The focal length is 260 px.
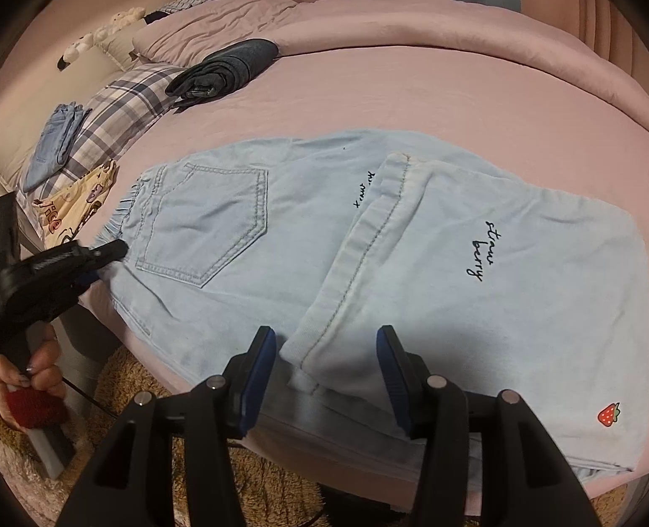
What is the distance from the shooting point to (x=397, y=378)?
0.082m

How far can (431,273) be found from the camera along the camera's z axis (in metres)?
0.126

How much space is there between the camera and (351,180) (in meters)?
0.166

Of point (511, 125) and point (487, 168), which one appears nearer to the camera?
point (487, 168)

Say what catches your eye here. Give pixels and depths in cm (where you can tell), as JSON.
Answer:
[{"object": "brown shaggy rug", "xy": [130, 388]}, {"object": "yellow cartoon cloth", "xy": [72, 199]}, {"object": "pink bed", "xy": [454, 90], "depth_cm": 24.6}, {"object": "plaid pillow", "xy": [118, 107]}]

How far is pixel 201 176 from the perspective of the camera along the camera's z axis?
0.630 feet

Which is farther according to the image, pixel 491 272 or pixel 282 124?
pixel 282 124

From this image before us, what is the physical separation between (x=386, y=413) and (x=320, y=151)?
174 mm

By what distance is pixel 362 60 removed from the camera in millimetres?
363

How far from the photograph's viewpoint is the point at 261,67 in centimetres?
44.7

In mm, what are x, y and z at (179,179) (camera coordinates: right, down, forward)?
(-132, -77, 198)

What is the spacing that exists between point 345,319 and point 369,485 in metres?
0.087

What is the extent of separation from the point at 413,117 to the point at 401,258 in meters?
0.182

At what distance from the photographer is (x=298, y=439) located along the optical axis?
104 millimetres

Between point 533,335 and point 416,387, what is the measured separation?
0.267 feet

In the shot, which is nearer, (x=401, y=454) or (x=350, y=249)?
(x=401, y=454)

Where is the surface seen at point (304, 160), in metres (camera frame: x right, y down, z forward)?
(-0.015, -0.076, 0.178)

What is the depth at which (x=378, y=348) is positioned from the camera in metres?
0.107
